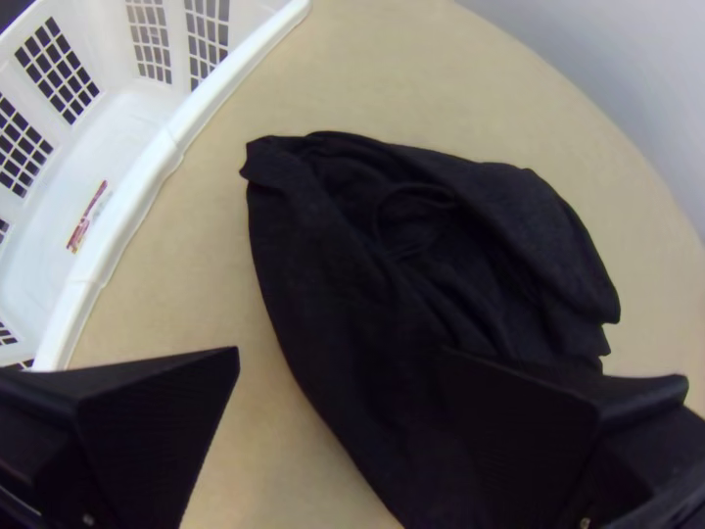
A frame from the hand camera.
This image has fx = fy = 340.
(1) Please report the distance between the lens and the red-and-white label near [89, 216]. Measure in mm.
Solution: 395 mm
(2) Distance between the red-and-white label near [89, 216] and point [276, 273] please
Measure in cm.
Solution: 43.9 cm
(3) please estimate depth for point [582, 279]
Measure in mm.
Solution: 203 mm
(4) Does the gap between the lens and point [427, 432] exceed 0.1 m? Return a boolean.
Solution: true
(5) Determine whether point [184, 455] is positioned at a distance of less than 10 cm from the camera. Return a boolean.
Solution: true
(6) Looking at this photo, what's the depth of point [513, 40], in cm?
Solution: 32.0 cm
